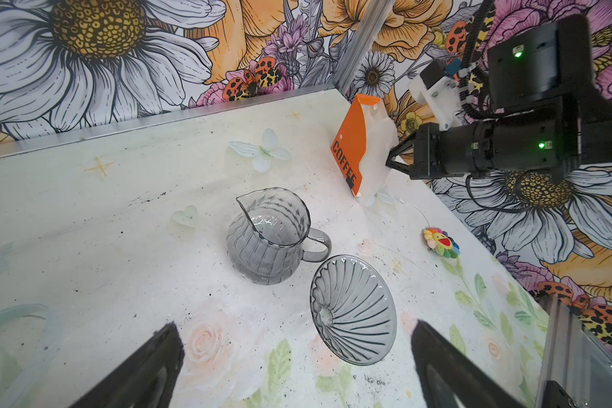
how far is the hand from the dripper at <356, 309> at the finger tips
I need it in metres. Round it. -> 0.25
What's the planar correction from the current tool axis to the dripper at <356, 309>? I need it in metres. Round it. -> 0.08 right, then 0.17 down
